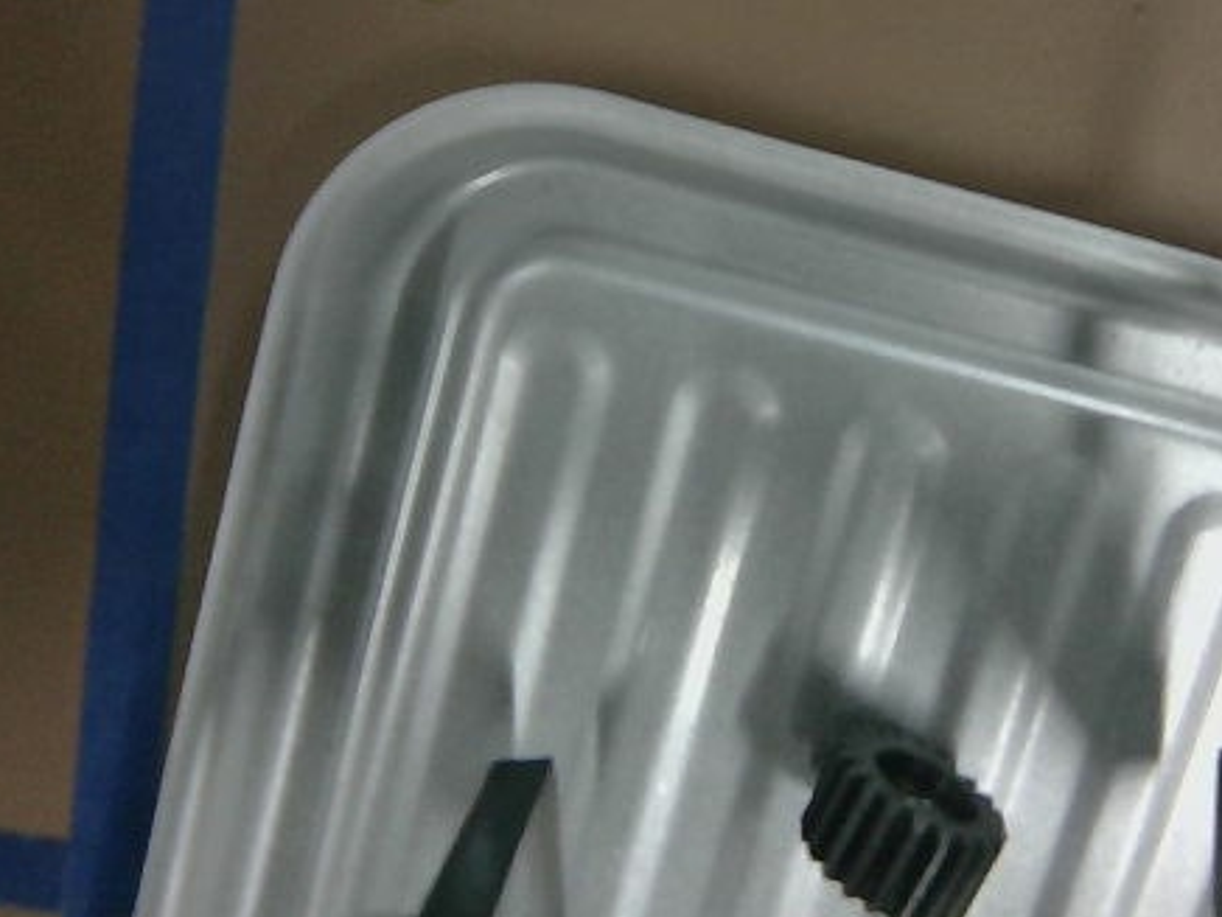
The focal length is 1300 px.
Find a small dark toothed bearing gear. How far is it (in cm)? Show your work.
Position in the image: (901, 831)
Edges: (815, 779), (984, 874)
Apparent size = √((984 - 815)² + (874 - 779)²) = 194 px
Real size ≈ 2.1 cm
Depth = focal length × real size / apparent size = 1300 × 2.1 / 194 = 14.1 cm
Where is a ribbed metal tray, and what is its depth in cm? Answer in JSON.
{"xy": [671, 433], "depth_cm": 15.1}
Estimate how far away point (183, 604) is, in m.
0.155
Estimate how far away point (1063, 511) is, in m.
0.154
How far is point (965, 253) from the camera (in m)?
0.148
